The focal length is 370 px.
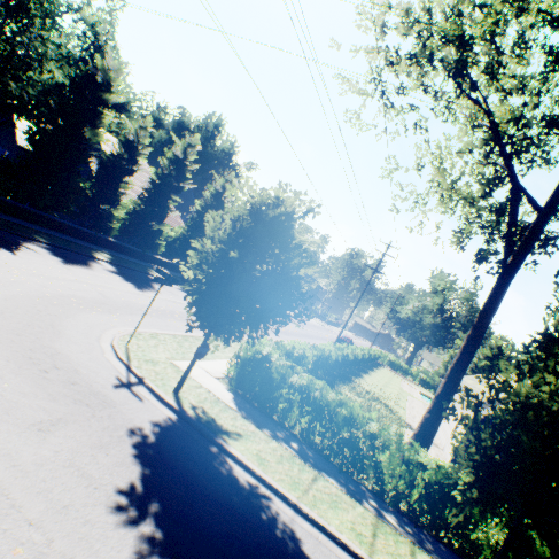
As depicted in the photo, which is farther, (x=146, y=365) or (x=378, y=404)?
(x=378, y=404)

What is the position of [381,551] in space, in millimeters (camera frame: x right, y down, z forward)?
(2211, 5810, 7821)

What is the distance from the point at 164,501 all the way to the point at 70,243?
740 inches

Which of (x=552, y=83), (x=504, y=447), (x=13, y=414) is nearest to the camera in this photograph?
(x=13, y=414)

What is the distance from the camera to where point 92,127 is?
2251cm

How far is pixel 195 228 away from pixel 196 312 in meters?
26.8

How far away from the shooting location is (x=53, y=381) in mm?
7931

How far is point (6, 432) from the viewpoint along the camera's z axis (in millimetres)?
6003

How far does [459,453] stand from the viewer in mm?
8227

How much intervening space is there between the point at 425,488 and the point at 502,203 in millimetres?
10774

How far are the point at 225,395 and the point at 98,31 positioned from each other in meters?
25.1

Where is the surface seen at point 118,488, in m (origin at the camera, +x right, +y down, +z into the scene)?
(-2.50, 3.28, 6.03)

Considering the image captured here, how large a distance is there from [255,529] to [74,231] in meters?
22.2

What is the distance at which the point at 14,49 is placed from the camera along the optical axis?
22913mm

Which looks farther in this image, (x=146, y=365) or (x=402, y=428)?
(x=402, y=428)

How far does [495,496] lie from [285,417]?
599 cm

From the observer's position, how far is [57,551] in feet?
15.1

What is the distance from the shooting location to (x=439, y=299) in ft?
235

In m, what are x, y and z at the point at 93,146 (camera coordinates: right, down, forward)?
(-11.08, -8.04, 22.83)

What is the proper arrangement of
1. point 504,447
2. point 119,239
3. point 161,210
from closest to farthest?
point 504,447 → point 161,210 → point 119,239

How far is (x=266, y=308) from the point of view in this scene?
9.78m

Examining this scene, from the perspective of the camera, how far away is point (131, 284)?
2022 centimetres

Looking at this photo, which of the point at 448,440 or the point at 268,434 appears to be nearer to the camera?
the point at 268,434
